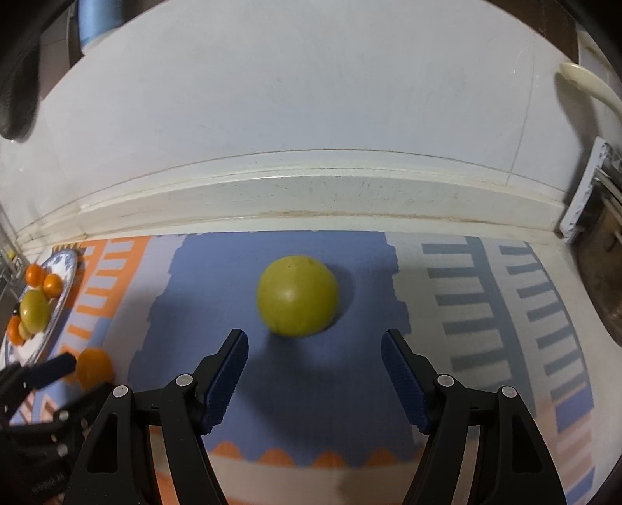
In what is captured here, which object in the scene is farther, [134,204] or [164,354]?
[134,204]

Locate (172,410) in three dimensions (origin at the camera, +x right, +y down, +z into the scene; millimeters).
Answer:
(-44, 44, 55)

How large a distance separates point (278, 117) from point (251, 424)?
0.729ft

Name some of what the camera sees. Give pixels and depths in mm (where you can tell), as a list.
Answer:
- raised ledge (311,194): 212 mm
- metal pot (606,279)
- yellow-green round fruit (297,295): 121 mm

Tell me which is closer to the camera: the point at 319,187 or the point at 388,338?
the point at 388,338

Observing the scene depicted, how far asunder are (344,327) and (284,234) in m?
0.10

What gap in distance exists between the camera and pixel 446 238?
19.5 cm

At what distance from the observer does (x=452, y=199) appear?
0.20m

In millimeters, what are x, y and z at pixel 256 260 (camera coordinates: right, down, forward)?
(-47, -6, 189)

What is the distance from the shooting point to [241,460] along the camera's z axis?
9.3 cm

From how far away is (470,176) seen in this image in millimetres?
192

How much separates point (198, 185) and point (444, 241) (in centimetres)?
23.7

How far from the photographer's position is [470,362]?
12.3cm

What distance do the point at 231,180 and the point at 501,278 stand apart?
0.26m

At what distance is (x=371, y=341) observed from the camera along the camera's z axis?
14.1 centimetres

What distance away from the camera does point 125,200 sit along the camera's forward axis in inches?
8.34

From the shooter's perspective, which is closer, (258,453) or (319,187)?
(258,453)

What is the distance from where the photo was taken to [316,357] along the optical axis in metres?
0.14
